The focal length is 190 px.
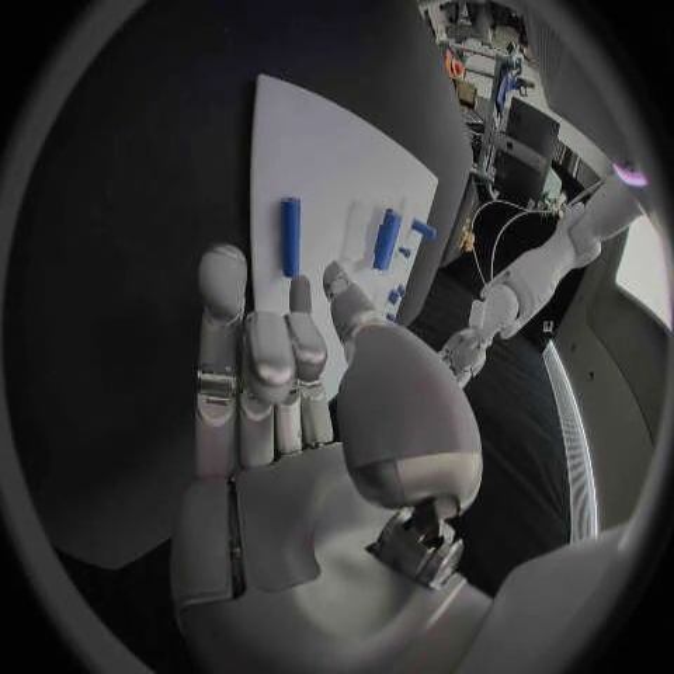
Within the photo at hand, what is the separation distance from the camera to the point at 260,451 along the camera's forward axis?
8.7 centimetres

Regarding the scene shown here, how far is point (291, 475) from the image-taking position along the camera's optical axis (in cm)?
7.5

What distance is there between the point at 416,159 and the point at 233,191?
265 millimetres

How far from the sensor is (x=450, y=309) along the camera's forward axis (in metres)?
2.157

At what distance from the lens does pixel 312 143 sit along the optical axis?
0.387 feet

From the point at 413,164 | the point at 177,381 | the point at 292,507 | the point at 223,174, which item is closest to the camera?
the point at 292,507

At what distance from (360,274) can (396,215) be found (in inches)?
3.17

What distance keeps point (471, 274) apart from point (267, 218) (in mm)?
3354

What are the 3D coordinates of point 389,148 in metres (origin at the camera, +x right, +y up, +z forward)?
(0.067, 0.175, 0.174)

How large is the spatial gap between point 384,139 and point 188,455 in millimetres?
369

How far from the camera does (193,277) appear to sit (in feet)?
0.356

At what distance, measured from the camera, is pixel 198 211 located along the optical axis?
0.091 meters

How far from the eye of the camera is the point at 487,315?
1.088 ft

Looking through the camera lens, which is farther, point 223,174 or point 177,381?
point 177,381

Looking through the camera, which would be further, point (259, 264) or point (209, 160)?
point (259, 264)

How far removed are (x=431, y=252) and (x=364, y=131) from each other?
0.447m

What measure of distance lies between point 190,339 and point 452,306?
2718 mm

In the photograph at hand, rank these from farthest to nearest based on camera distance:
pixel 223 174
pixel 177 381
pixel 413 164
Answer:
pixel 413 164 → pixel 177 381 → pixel 223 174

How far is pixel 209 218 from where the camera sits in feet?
0.325

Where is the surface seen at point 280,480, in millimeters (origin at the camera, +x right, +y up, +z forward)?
(-23, -52, 73)

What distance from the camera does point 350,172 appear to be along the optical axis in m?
0.157

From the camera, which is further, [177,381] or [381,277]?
[381,277]

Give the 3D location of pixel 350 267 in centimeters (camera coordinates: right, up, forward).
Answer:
(2.3, 6.9, 23.1)
